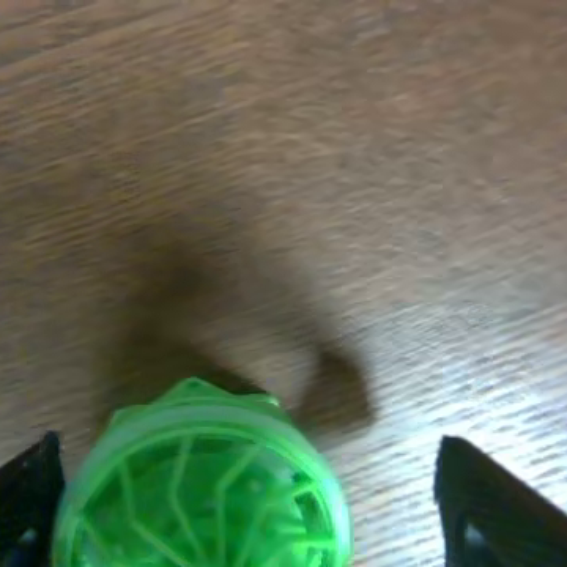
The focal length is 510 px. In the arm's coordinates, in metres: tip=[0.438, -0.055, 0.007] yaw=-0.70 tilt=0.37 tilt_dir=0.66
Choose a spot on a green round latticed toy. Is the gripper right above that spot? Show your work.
Green round latticed toy: at (203, 489)
Where the gripper would land: (235, 469)
Gap right in the image ≈ -0.006 m
Gap up in the image ≈ 0.001 m
Image right, in the arm's axes = (cos(yaw), sin(yaw)) = (cos(-0.70), sin(-0.70)) = (0.765, -0.644)
Image up, in the arm's axes = (-sin(yaw), cos(yaw)) = (0.644, 0.765)
Move = gap right * image right + gap up * image up = -0.006 * (0.765, -0.644) + 0.001 * (0.644, 0.765) = (-0.004, 0.005) m
Goal = tip + move = (0.438, -0.055) + (-0.004, 0.005) = (0.434, -0.050) m
Distance to move = sqrt((-0.004)^2 + 0.005^2) = 0.006 m
Lined up (within 0.02 m)? 0.006 < 0.02, so yes
